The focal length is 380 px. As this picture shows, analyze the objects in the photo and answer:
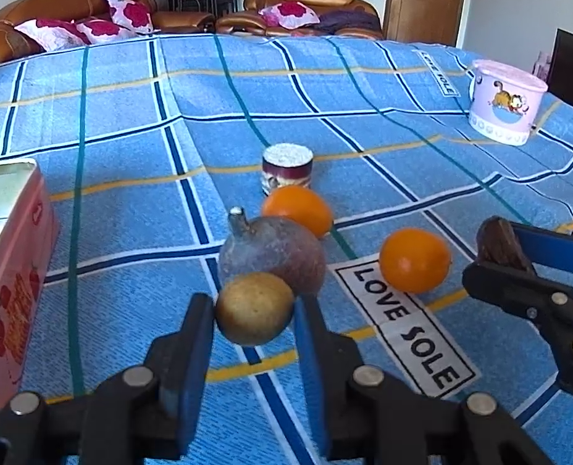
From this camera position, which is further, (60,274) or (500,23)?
(500,23)

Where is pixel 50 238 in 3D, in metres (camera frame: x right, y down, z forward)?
(-0.137, 0.005, 0.190)

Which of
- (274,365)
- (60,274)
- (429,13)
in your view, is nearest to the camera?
(274,365)

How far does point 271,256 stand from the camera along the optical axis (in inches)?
6.09

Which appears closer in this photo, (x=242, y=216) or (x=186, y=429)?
(x=186, y=429)

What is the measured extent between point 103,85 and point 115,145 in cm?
9.9

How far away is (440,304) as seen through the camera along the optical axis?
7.61 inches

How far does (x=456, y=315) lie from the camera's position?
0.188 meters

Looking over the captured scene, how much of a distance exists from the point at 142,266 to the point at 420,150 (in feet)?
0.870

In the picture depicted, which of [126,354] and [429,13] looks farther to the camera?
[429,13]

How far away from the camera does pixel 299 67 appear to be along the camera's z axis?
0.412m

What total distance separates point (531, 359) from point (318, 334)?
147 millimetres

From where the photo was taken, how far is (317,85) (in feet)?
1.345

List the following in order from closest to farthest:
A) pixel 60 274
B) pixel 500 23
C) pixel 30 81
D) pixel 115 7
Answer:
1. pixel 60 274
2. pixel 30 81
3. pixel 115 7
4. pixel 500 23

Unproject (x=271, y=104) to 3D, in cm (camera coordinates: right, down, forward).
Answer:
(-1.4, -12.9, 36.6)

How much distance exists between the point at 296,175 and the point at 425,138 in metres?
0.180

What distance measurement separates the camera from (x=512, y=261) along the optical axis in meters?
0.149

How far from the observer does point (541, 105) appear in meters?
0.423

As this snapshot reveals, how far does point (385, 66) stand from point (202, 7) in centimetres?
363.5

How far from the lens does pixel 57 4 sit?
1940 mm

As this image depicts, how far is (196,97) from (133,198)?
15.2cm

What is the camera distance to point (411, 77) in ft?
1.520

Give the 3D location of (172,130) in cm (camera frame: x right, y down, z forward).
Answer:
(-9.6, -8.6, 30.1)
